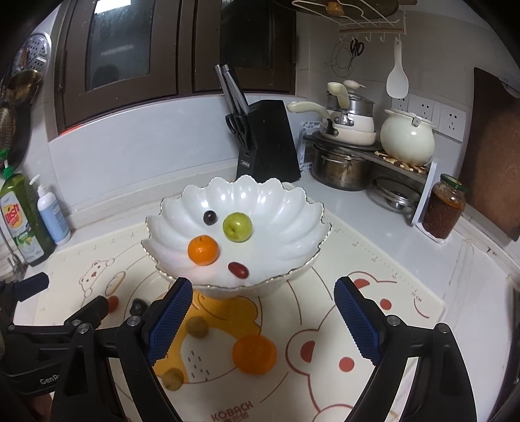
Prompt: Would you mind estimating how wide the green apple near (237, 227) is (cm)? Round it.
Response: Somewhere near 5 centimetres.

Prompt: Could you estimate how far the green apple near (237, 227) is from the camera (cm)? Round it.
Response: Estimated at 31 centimetres.

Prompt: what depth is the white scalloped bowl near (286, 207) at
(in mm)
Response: 383 millimetres, roughly.

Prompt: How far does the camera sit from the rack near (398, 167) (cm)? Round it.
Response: 37 centimetres.

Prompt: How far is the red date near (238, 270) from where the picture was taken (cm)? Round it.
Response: Close to 27 centimetres.

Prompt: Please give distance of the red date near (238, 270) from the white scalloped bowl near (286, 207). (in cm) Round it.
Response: 17 centimetres

